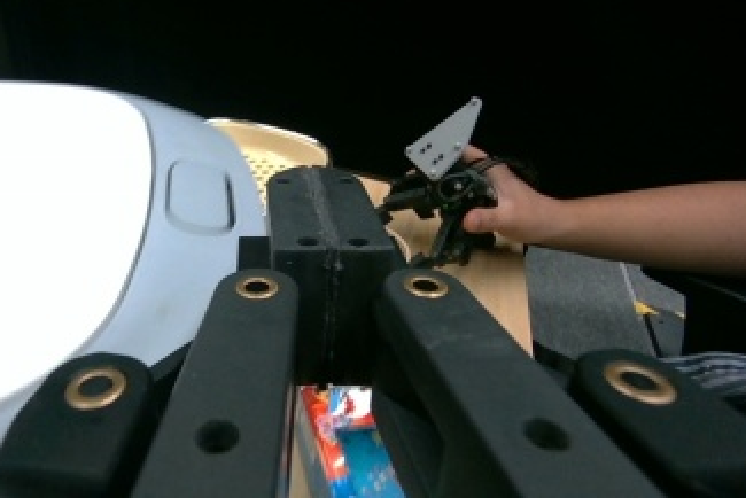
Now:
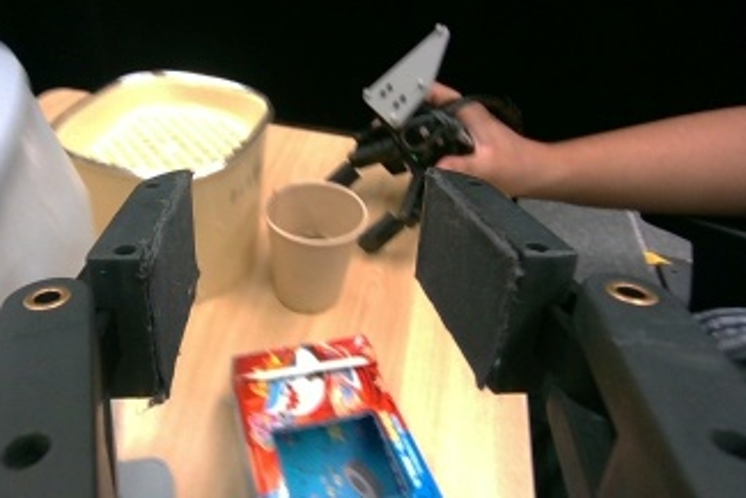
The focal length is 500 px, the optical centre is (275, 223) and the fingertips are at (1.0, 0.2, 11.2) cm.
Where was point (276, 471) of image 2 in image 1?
[341, 462]
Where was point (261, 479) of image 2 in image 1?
[330, 468]
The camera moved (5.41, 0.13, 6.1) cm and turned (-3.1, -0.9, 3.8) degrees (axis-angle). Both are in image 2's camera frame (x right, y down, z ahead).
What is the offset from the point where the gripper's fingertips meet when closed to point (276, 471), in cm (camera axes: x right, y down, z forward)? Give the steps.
Same point in image 1: (341, 462)
Lens distortion: small
With the camera's turn undone = (341, 462) rotated by (3.1, 0.9, -3.8) degrees = (362, 425)
Shift in x = 362 - 276 = 86 px
Pixels from centre = 362 - 275 = 87 px
Depth = (focal length * move right - pixels from centre * move ahead) / shift = (500 * 5.41 - 87 * 6.1) / 86 = (2705 - 530.7) / 86 = 2174.3 / 86 = 25.3 cm
Right of the camera = (x - centre x) * depth / focal length = (276 - 275) * 25.3 / 500 = 0.1 cm
Down from the camera = (y - centre y) * depth / focal length = (471 - 223) * 25.3 / 500 = 12.5 cm
From the fingertips = (right, down, depth) - fingertips = (0.1, 12.5, 25.3) - (1.0, 0.2, 11.2) = (-0.9, 12.3, 14.1) cm
Between the fingers? no
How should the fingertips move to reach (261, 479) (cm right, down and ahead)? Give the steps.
Same point in image 1: (330, 468)
Lens distortion: small
With the camera's turn undone = (330, 468) rotated by (3.1, 0.9, -3.8) degrees = (351, 431)
Shift in x = 351 - 261 = 90 px
Pixels from centre = 351 - 275 = 76 px
Depth = (focal length * move right - pixels from centre * move ahead) / shift = (500 * 5.41 - 76 * 6.1) / 90 = (2705 - 463.6) / 90 = 2241.4 / 90 = 24.9 cm
Right of the camera ~ -0.7 cm
Down from the camera ~ 12.9 cm
From the fingertips = (right, down, depth) - fingertips = (-0.7, 12.9, 24.9) - (1.0, 0.2, 11.2) = (-1.7, 12.7, 13.7) cm
Between the fingers? no
